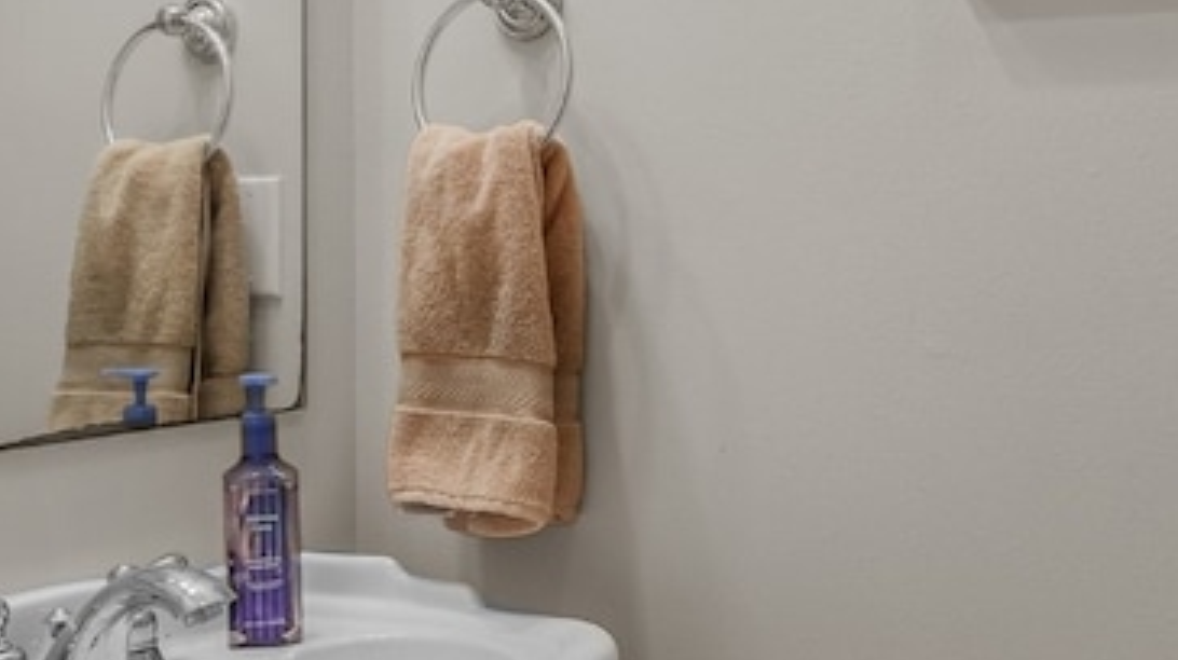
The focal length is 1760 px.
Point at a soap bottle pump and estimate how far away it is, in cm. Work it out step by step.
Location: (263, 528)
Edge pixels: (254, 376), (266, 642)
Apparent size = sqrt((266 - 254)^2 + (642 - 376)^2) = 266 px
True size: about 17.7 cm
Distance = focal length * true size / apparent size = 1760 * 17.7 / 266 = 117.1 cm
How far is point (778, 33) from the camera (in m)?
1.170
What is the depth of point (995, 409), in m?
1.118
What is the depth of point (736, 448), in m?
1.196
